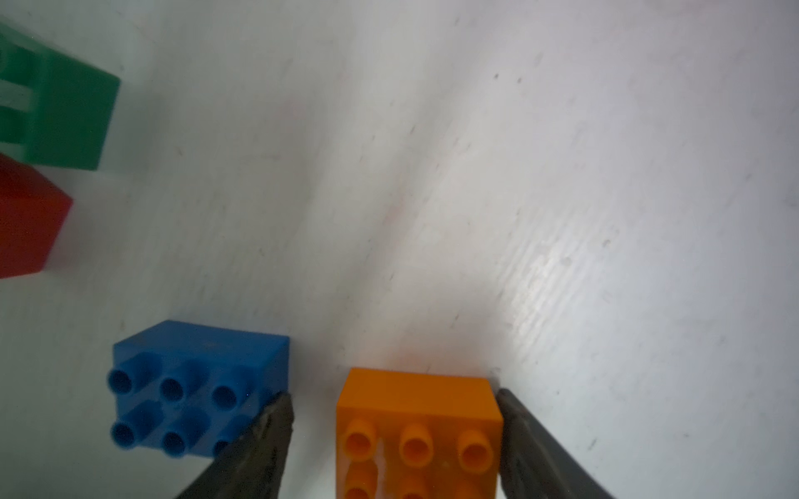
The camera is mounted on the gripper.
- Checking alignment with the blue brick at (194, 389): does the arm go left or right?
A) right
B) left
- B)
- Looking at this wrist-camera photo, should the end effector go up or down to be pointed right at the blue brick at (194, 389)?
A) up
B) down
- A)
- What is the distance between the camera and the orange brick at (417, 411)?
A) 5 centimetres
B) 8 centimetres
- B)
